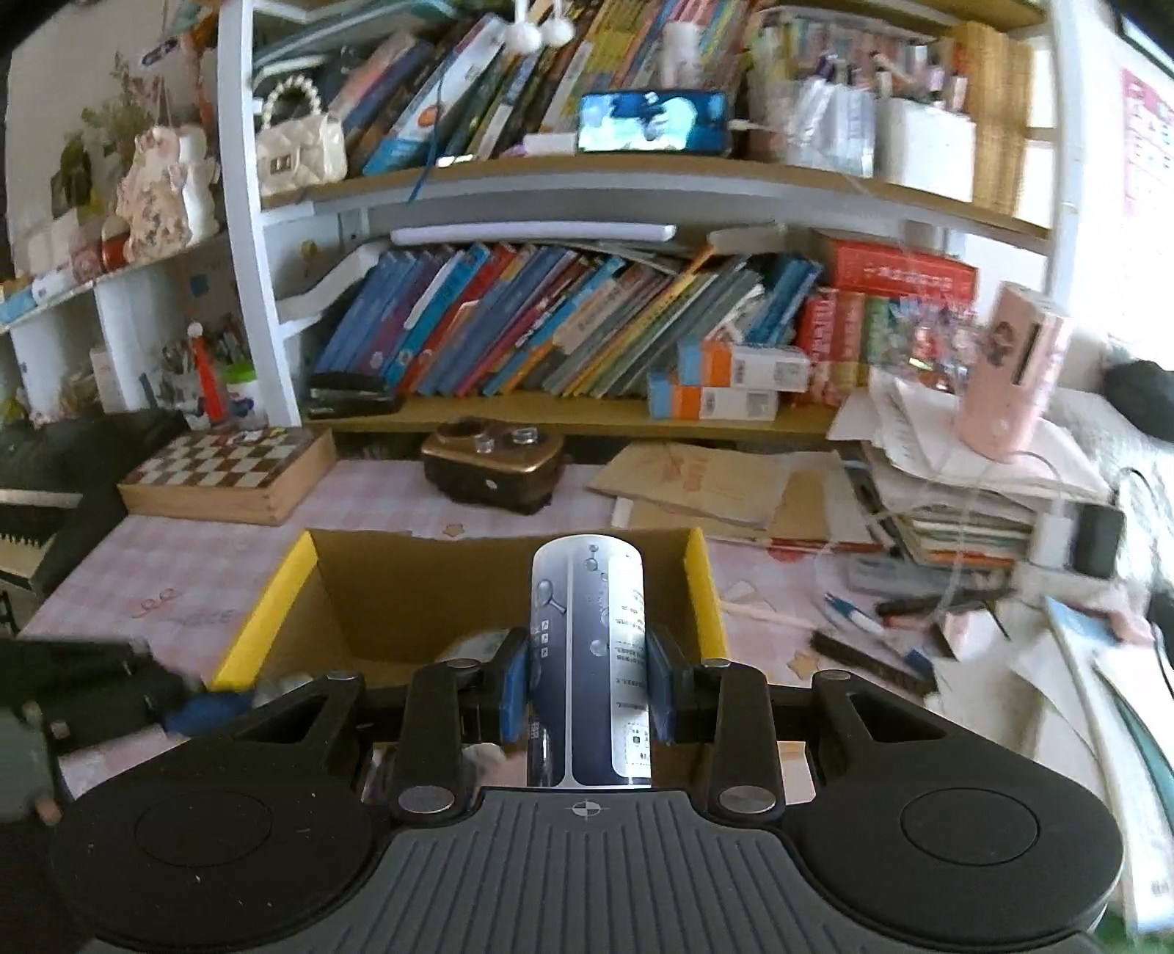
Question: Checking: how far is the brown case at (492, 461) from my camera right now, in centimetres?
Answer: 50.3 centimetres.

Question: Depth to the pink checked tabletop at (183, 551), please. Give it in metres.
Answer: 0.471 metres.

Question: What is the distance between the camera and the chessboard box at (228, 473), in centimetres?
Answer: 51.4 centimetres.

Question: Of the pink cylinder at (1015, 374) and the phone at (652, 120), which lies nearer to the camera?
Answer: The pink cylinder.

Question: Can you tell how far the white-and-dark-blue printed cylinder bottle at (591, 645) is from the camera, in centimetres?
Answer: 12.0 centimetres.

